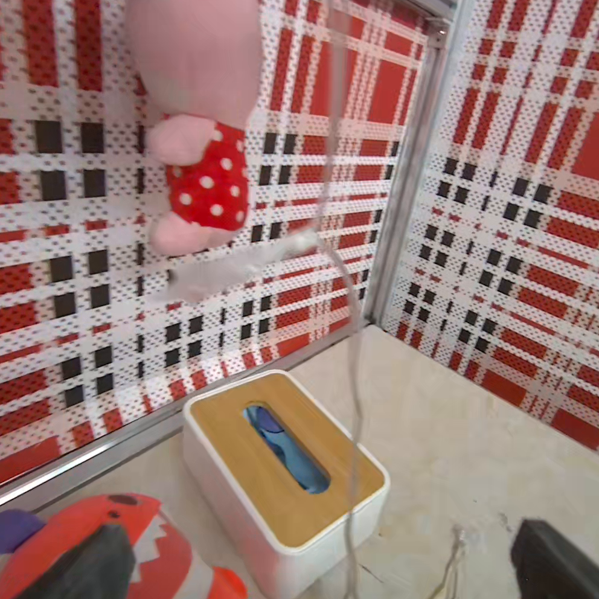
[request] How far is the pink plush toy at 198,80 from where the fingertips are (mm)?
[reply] 254 mm
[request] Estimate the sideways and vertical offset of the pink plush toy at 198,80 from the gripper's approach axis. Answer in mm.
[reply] 75 mm to the left / 94 mm up
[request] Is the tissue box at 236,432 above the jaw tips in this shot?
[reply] yes
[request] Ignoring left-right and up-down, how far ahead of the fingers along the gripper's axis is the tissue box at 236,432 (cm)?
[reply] 22.8 cm
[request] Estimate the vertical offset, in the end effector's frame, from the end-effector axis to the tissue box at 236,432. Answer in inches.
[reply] 6.9 in down
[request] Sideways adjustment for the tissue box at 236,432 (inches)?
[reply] 3.0 in to the left
